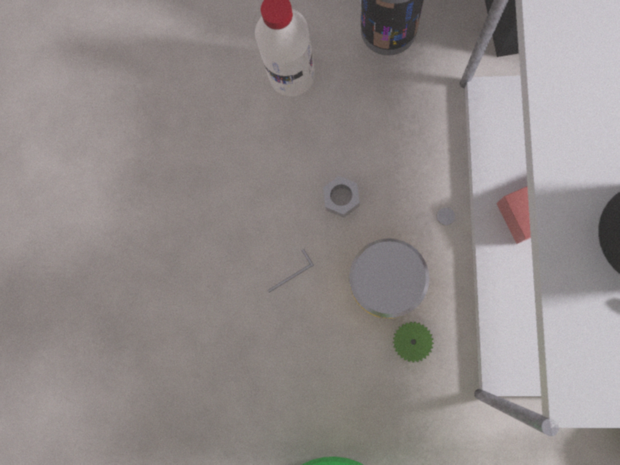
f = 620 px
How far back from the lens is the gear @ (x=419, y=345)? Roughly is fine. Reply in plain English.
The distance from the camera to the gear @ (x=419, y=345) is 67 cm.
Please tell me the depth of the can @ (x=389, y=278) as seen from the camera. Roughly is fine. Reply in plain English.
The estimated depth of the can @ (x=389, y=278) from the camera is 66 cm.
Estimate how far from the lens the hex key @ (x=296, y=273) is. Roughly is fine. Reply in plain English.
In camera coordinates, the hex key @ (x=296, y=273) has a depth of 70 cm.
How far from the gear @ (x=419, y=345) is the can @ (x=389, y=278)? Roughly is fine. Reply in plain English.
As the crow flies, the can @ (x=389, y=278) to the gear @ (x=419, y=345) is 8 cm.
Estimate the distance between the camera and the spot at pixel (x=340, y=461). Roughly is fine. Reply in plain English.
The camera sees the spot at pixel (x=340, y=461) at a depth of 64 cm.
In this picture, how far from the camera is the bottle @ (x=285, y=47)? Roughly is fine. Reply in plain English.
Measured from the camera, the bottle @ (x=285, y=47) is 62 cm away.
